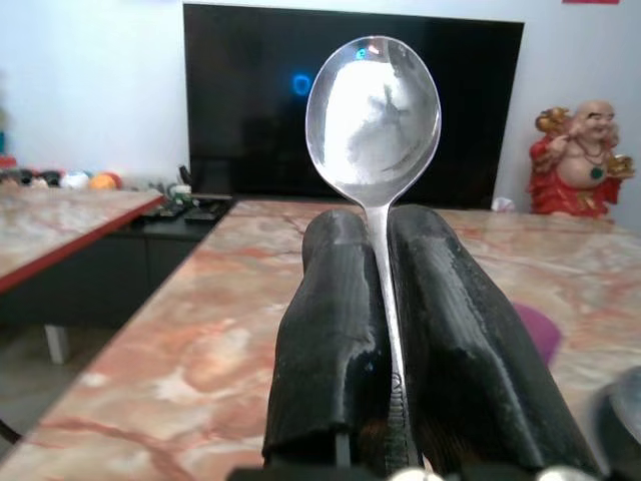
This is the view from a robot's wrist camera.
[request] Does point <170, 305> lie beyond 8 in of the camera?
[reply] yes
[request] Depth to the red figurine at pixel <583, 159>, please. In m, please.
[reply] 1.337 m
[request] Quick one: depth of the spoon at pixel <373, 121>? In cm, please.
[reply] 11.7 cm
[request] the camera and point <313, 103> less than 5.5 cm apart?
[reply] no
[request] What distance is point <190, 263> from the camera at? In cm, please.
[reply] 60.1 cm
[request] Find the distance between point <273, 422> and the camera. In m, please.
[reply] 0.064 m
